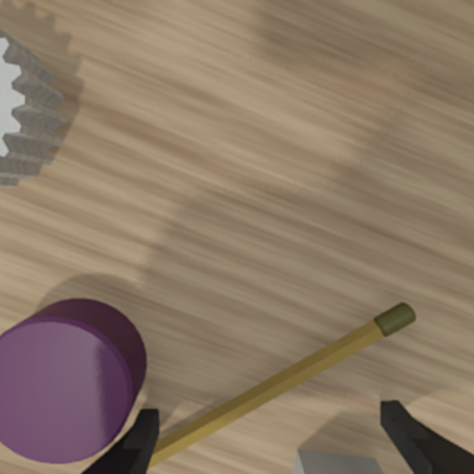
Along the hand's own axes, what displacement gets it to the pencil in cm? Using the gripper's own axes, the move from the fingertips to the pencil is 0.4cm to the right, 1.5cm up and 0.4cm back.
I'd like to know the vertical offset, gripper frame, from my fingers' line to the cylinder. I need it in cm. In the tool frame, the up-or-down offset from the tool line to the cylinder is 2.3cm up.
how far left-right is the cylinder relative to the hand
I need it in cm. The left-right offset of the cylinder with respect to the end effector is 5.9cm to the left.
